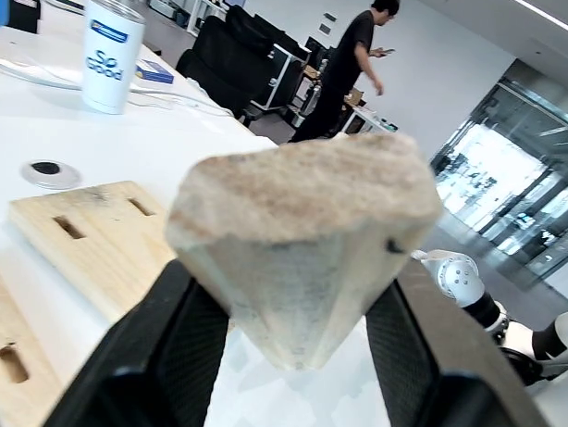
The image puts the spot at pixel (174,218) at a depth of 2.2 in.
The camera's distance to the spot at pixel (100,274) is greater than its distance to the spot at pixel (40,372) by 2.9 in.
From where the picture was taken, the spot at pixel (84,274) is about 10.1 in away.
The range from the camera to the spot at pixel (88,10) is 18.0 in.
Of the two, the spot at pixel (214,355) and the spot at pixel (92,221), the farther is the spot at pixel (92,221).
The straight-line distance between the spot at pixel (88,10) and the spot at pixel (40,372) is 20.4 in.
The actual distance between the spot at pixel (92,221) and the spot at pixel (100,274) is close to 2.8 in.
